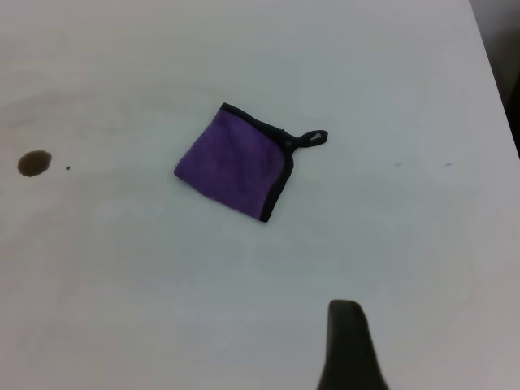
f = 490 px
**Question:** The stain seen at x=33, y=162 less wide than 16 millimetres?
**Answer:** No

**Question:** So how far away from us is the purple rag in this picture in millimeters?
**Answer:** 551 millimetres

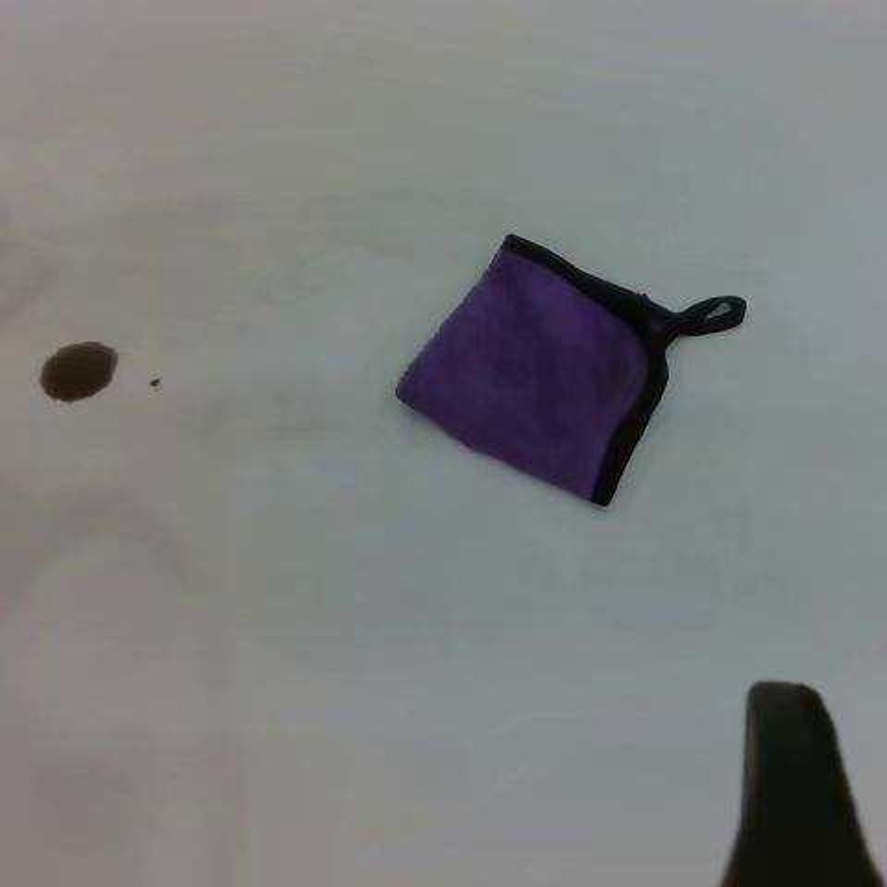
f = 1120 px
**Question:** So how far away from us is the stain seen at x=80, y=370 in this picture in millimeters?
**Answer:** 555 millimetres

